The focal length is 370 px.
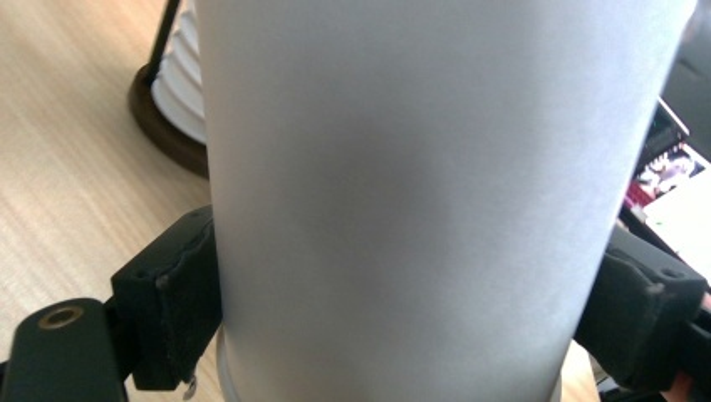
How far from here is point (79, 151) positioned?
0.178 metres

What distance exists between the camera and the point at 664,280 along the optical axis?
0.061 meters

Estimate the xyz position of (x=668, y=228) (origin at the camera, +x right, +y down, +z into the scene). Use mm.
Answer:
(1418, 126, 1634)

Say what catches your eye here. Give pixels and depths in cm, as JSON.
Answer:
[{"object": "cup wall", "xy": [403, 168], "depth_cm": 4.5}]

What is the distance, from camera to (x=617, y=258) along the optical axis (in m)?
0.069

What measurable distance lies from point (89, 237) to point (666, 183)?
7.012ft

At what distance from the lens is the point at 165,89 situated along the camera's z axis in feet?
0.691

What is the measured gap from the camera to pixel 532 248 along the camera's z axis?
0.052 metres

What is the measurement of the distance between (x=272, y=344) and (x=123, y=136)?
19.0 centimetres

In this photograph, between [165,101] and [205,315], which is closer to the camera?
[205,315]

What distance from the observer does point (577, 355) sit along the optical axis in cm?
45.2

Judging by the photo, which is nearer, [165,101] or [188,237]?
[188,237]

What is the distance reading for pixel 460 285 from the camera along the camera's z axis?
0.052 meters

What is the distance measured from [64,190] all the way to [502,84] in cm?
18.9

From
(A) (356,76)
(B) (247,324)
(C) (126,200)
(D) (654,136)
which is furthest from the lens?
(D) (654,136)

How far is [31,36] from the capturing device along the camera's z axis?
0.204 m

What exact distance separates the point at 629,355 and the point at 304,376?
60 millimetres

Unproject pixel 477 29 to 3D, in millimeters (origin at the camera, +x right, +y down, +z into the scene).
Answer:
(13, -19, 39)
